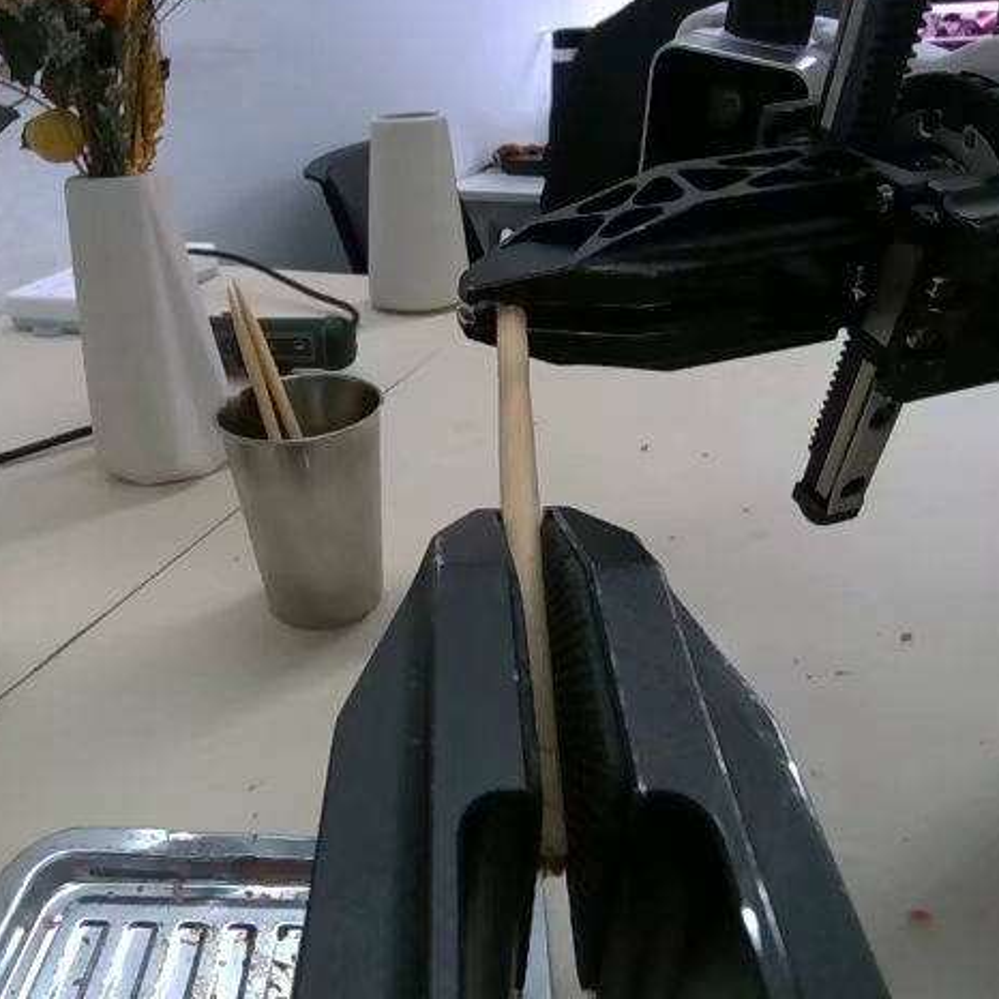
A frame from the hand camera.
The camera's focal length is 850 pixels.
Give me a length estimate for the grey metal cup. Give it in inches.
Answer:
Around 4.0 in, longest side.
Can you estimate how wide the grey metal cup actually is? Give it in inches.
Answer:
2.1 in
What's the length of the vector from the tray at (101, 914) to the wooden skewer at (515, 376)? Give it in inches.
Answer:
Just about 7.3 in.
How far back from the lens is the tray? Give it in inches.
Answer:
8.6 in.
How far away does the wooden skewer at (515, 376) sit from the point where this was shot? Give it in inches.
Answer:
The depth is 5.1 in.
